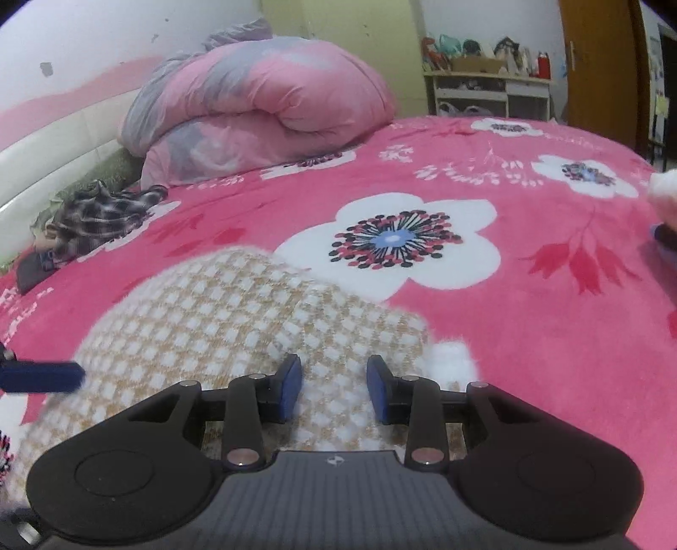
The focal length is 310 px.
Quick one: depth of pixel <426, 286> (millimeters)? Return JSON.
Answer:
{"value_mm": 260}
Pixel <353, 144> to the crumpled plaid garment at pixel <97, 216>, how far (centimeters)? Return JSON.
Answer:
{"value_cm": 61.2}
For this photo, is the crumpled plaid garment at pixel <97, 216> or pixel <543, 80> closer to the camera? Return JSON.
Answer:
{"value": "crumpled plaid garment at pixel <97, 216>"}
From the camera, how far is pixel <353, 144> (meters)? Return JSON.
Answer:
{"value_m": 0.700}
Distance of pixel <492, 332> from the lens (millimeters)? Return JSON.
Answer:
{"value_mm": 205}
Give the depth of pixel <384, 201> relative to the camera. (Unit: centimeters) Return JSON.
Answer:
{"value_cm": 41.1}
